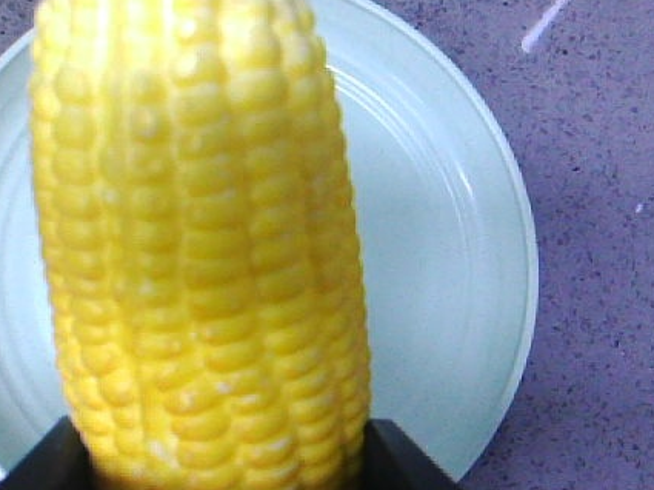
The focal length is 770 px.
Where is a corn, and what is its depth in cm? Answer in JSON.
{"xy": [202, 253], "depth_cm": 9.1}
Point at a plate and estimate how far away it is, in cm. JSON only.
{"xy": [443, 214], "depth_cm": 26.4}
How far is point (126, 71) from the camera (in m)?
0.086
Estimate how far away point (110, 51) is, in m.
0.086
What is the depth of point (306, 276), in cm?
9.7
